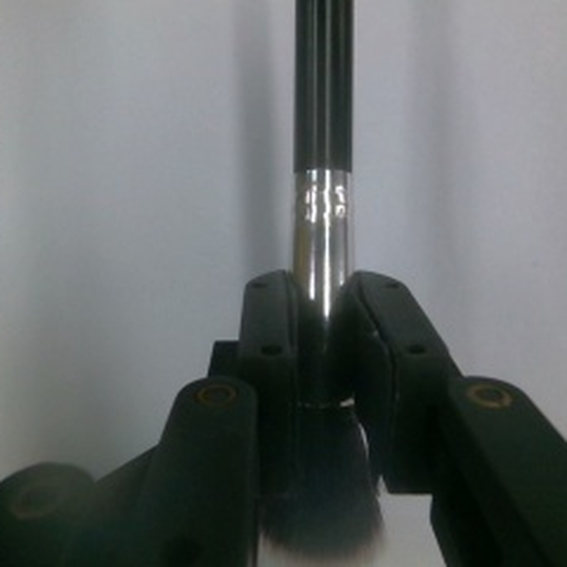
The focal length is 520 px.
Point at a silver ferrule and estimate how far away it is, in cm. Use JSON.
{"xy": [322, 216], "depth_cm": 8.6}
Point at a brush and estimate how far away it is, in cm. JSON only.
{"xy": [320, 520], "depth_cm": 8.2}
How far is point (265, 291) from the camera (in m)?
0.09
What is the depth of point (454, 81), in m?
0.17
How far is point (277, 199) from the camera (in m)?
0.17
